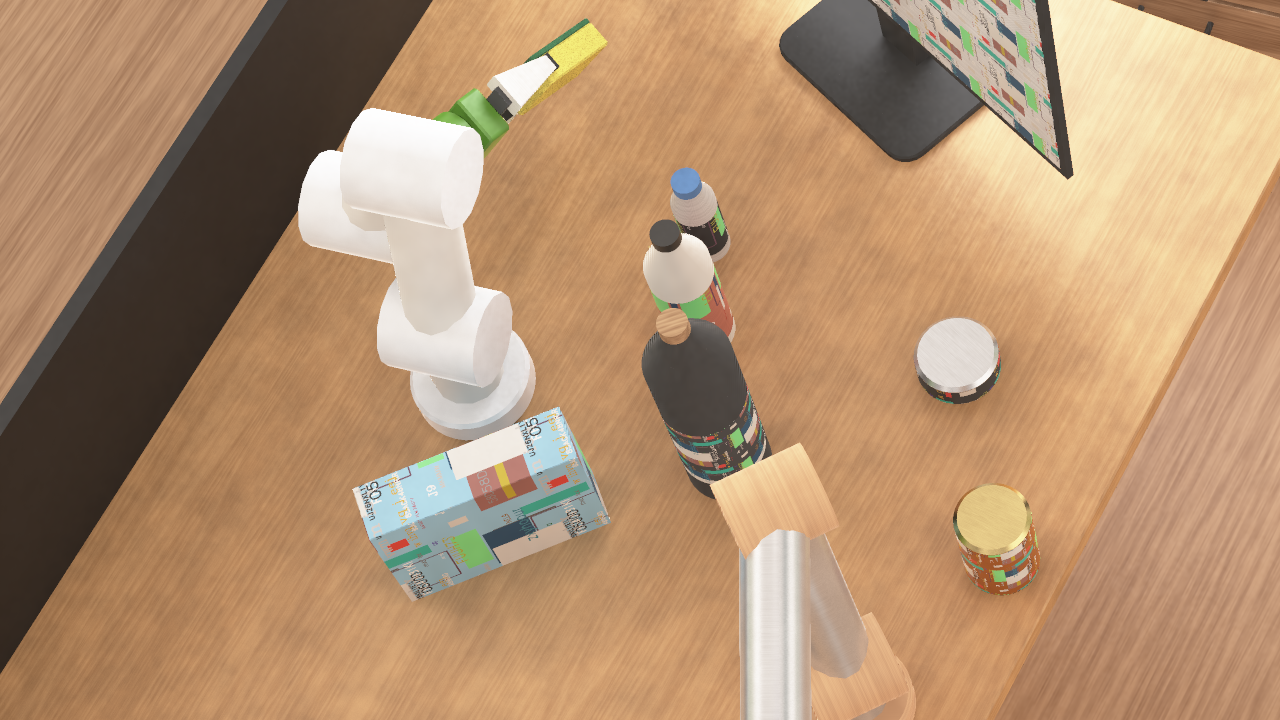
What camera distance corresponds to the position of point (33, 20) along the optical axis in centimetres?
453.3

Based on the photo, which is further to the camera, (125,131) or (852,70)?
(125,131)

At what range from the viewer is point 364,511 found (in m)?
2.99

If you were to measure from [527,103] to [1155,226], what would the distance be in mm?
652

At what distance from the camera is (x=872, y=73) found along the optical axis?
10.750 ft

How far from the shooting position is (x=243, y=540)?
318.9 centimetres

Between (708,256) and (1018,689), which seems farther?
(1018,689)

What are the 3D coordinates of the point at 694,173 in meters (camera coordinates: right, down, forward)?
(0.055, -0.188, 3.119)

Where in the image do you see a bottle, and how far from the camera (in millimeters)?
(703, 399), 2899 millimeters

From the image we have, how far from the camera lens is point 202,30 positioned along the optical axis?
446.5 cm

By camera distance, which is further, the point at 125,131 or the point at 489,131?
the point at 125,131

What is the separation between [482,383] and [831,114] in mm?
497

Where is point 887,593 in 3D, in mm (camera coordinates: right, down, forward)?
(242, 228, 3024)

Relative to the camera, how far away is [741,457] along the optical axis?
3028mm

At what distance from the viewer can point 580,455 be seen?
3.04 m

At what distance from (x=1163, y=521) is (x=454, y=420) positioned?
109.0 centimetres

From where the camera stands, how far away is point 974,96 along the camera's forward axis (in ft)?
10.63

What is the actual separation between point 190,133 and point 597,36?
1.418 ft
